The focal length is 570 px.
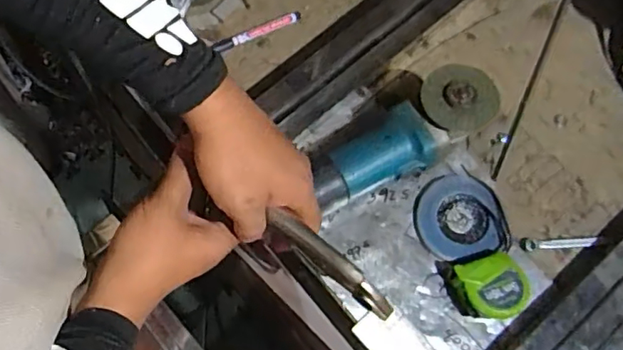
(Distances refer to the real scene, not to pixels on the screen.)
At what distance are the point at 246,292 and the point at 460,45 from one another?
2.726ft

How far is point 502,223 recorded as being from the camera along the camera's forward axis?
64.0 centimetres

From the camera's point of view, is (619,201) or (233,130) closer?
(233,130)

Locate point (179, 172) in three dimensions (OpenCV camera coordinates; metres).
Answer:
(-0.100, -0.002, 0.420)

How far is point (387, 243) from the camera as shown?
0.625 meters

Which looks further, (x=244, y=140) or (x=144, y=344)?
(x=144, y=344)

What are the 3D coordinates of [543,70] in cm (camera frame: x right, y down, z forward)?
(27.6, -12.5, 74.0)

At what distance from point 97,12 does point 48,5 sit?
0.031 metres

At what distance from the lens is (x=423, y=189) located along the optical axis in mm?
652

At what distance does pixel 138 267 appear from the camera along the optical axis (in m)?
0.384

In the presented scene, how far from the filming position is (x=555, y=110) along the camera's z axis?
0.721 metres

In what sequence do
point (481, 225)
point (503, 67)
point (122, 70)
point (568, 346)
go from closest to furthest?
1. point (122, 70)
2. point (568, 346)
3. point (481, 225)
4. point (503, 67)

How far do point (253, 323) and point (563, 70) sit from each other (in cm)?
87.1

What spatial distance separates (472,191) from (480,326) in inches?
5.73

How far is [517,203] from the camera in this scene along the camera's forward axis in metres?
0.673

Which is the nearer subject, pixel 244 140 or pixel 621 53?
pixel 244 140

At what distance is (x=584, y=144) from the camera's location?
70.7 centimetres

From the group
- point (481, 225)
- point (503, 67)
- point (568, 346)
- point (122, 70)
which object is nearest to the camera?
point (122, 70)

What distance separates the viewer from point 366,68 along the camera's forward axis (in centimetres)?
69.0

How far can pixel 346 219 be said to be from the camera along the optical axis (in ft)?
2.074

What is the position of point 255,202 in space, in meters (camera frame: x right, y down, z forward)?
(-0.040, 0.019, 0.400)

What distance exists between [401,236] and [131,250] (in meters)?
0.331

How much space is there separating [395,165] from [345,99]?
116 mm
